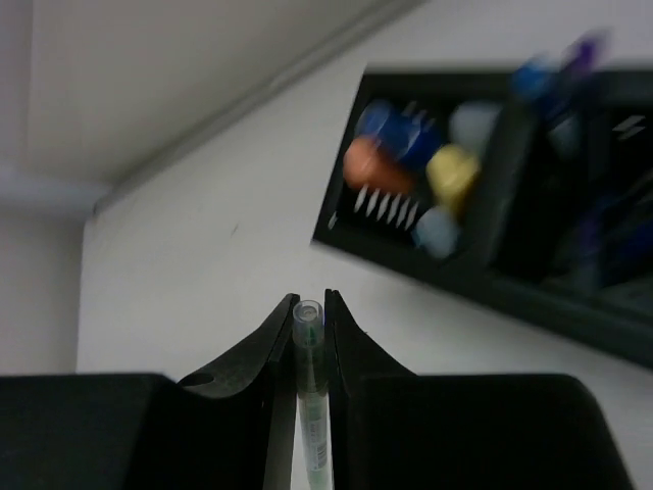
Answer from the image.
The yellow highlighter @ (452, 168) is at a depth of 18 centimetres.
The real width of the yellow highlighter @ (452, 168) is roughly 2 centimetres.
